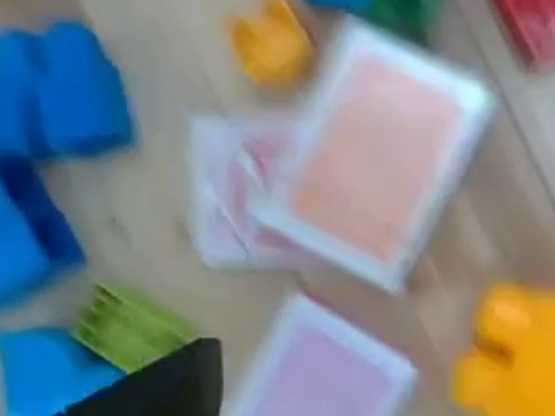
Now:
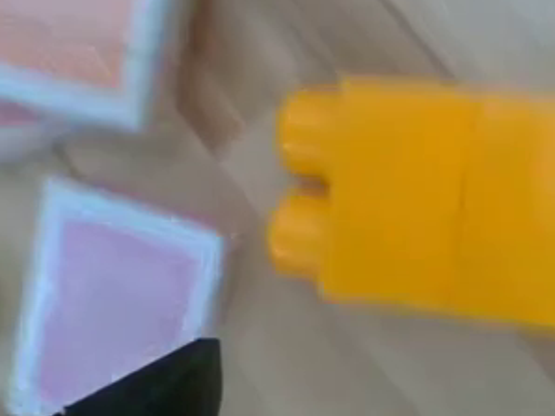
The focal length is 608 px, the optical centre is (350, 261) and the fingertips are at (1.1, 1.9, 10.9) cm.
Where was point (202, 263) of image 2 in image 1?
[395, 383]
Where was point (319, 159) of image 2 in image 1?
[510, 340]
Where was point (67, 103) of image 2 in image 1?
[341, 256]
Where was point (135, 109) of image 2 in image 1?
[394, 277]
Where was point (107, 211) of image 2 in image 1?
[335, 329]
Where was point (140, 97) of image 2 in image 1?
[399, 271]
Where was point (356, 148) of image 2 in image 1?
[541, 343]
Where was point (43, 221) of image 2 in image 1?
[279, 320]
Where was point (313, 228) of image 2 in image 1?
[493, 384]
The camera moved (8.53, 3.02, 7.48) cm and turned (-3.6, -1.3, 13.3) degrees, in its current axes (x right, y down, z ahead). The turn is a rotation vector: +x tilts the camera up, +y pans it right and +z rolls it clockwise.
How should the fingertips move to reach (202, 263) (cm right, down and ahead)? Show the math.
Same point in image 1: (395, 383)
Lens distortion: small
With the camera's turn undone = (395, 383) rotated by (3.6, 1.3, -13.3) degrees = (431, 329)
Parallax in x = 431 - 202 = 229 px
Pixels from centre = 431 - 350 = 81 px
Depth = (focal length * move right - pixels from centre * move ahead) / parallax = (608 * 8.53 - 81 * 7.48) / 229 = (5186.24 - 605.88) / 229 = 4580.36 / 229 = 20.0 cm
Right of the camera = (x - centre x) * depth / focal length = (202 - 350) * 20.0 / 608 = -4.9 cm
Down from the camera = (y - centre y) * depth / focal length = (263 - 261) * 20.0 / 608 = 0.1 cm
Offset = (right, down, depth) - fingertips = (-4.9, 0.1, 20.0) - (1.1, 1.9, 10.9) = (-6.0, -1.8, 9.1) cm
Between the fingers? no
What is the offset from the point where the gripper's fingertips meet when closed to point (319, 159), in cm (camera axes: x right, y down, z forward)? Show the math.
Same point in image 1: (510, 340)
Lens distortion: small
With the camera's turn undone = (510, 340) rotated by (3.6, 1.3, -13.3) degrees = (534, 262)
Parallax in x = 534 - 319 = 215 px
Pixels from centre = 534 - 350 = 184 px
Depth = (focal length * move right - pixels from centre * move ahead) / parallax = (608 * 8.53 - 184 * 7.48) / 215 = (5186.24 - 1376.32) / 215 = 3809.92 / 215 = 17.7 cm
Right of the camera = (x - centre x) * depth / focal length = (319 - 350) * 17.7 / 608 = -0.9 cm
Down from the camera = (y - centre y) * depth / focal length = (159 - 261) * 17.7 / 608 = -3.0 cm
Offset = (right, down, depth) - fingertips = (-0.9, -3.0, 17.7) - (1.1, 1.9, 10.9) = (-2.0, -4.9, 6.8) cm
Between the fingers? no
